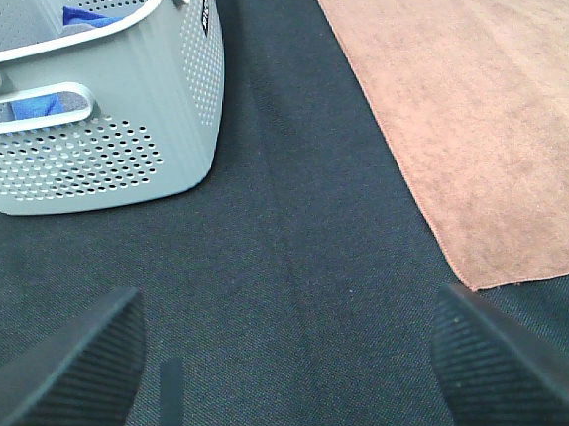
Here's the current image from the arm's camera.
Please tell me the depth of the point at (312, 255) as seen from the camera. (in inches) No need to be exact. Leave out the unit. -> 16
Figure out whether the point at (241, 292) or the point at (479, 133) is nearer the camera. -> point at (241, 292)
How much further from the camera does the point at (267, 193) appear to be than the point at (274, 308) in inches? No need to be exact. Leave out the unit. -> 3
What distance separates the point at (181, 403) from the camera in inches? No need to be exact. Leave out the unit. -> 14
